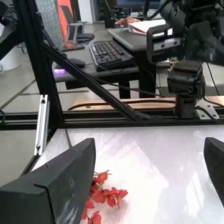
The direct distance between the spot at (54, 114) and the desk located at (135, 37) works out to 57.7 centimetres.
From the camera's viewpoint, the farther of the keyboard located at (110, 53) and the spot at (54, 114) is the keyboard located at (110, 53).
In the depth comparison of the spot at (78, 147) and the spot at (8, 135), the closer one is the spot at (78, 147).
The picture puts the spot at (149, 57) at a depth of 30.7 centimetres.
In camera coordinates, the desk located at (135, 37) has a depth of 93.2 centimetres.
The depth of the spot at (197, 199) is 33.8 centimetres.
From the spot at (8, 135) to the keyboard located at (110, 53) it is 168.1 centimetres.
